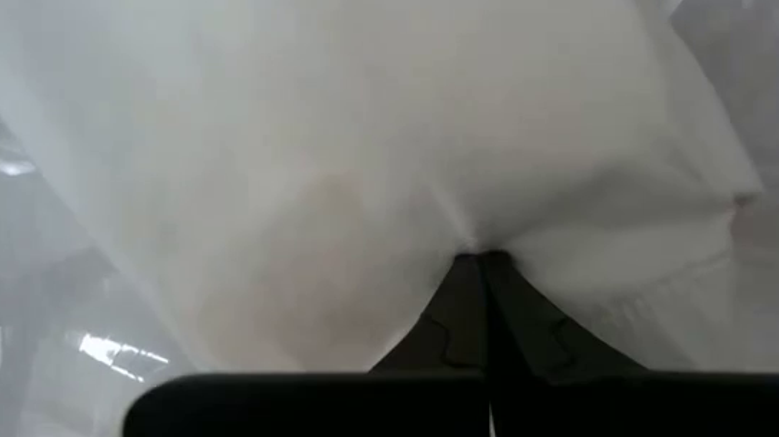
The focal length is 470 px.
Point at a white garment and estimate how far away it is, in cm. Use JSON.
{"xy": [309, 112], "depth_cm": 11.2}
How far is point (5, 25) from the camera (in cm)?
10.9
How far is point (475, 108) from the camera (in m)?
0.108
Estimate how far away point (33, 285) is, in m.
0.127
